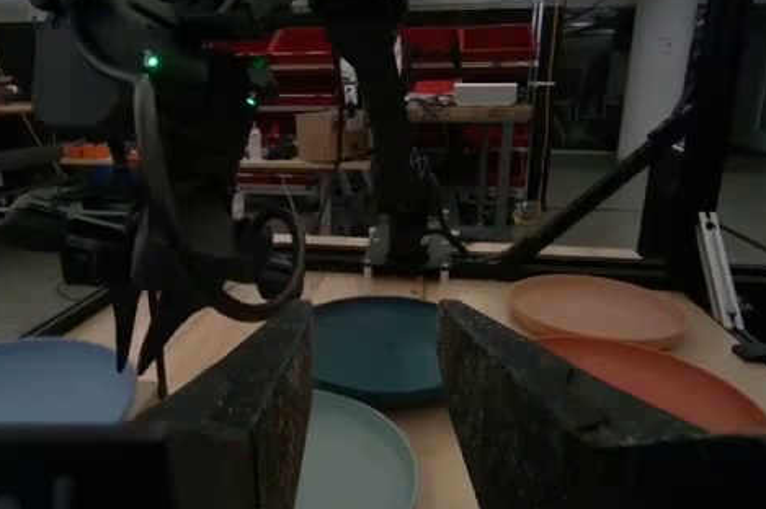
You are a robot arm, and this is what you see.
Along the approach axis only, how far from the fingertips to the light blue plate @ column 46, row 379 (cm)?
~22.3 cm
how far to the dark teal plate @ column 376, row 367 from the fingertips
Answer in cm.
~41.0 cm
The light blue plate @ column 46, row 379: lateral and vertical shift needed to align the TCP (cm)?
left by 21.9 cm, down by 17.1 cm
